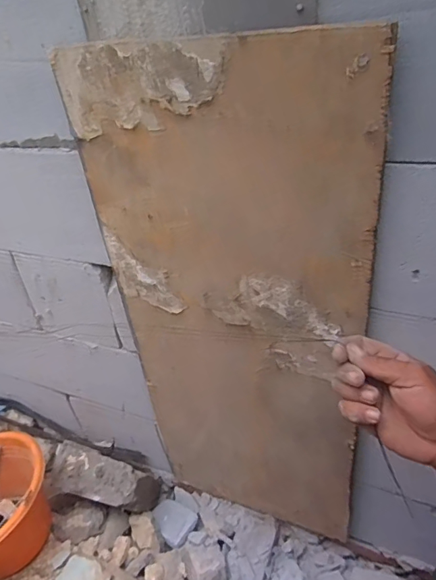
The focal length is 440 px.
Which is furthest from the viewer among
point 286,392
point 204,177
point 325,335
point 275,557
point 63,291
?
point 275,557

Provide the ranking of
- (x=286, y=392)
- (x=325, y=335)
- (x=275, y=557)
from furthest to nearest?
(x=275, y=557), (x=286, y=392), (x=325, y=335)

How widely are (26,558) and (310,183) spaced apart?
0.94 metres

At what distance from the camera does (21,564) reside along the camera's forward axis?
3.046 ft

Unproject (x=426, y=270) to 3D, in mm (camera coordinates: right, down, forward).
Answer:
(246, -25, 514)

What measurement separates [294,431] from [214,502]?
1.240 feet

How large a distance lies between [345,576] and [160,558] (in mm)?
376

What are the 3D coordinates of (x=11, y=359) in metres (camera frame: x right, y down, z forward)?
(-0.504, 0.164, 1.084)

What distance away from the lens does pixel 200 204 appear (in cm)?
56.1

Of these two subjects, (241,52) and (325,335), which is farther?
(325,335)

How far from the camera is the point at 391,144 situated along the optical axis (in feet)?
1.45

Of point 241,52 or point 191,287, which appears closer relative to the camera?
point 241,52

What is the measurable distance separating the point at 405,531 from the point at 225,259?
0.66 meters

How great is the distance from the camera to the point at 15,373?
3.683ft

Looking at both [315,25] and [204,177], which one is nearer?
[315,25]

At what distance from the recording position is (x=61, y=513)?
1.01 metres

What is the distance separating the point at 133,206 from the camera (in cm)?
60.9

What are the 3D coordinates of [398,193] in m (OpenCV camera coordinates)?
(0.199, -0.109, 0.473)

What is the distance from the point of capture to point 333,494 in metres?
0.85

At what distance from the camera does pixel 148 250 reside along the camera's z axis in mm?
651

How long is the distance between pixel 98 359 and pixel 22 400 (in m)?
0.41

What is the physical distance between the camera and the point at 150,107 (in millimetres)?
503

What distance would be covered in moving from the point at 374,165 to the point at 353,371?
0.704ft
